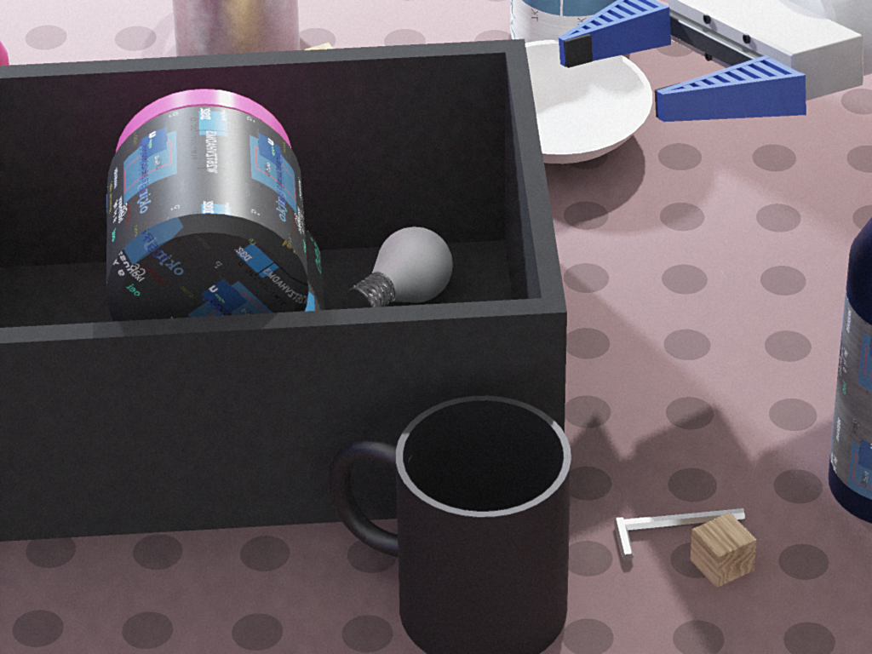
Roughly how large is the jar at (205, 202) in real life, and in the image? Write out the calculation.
True size: about 8.7 cm
Endpoints: (107, 208), (301, 197)
Apparent size = sqrt((301 - 107)^2 + (208 - 197)^2) = 194 px
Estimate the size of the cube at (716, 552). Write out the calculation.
True size: about 3.1 cm
Endpoints: (693, 563), (752, 536)
Apparent size = sqrt((752 - 693)^2 + (563 - 536)^2) = 65 px
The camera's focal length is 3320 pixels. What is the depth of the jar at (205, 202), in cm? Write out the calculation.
Depth = focal length * true size / apparent size = 3320 * 8.7 / 194 = 148.9 cm
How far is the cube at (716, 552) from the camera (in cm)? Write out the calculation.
Depth = focal length * true size / apparent size = 3320 * 3.1 / 65 = 158.3 cm
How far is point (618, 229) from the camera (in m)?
1.673
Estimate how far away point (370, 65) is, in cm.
158.4
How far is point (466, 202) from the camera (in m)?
1.645
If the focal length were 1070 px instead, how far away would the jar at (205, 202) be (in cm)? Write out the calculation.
Depth = focal length * true size / apparent size = 1070 * 8.7 / 194 = 48.0 cm
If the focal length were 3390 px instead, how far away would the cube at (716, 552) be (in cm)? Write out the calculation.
Depth = focal length * true size / apparent size = 3390 * 3.1 / 65 = 161.7 cm
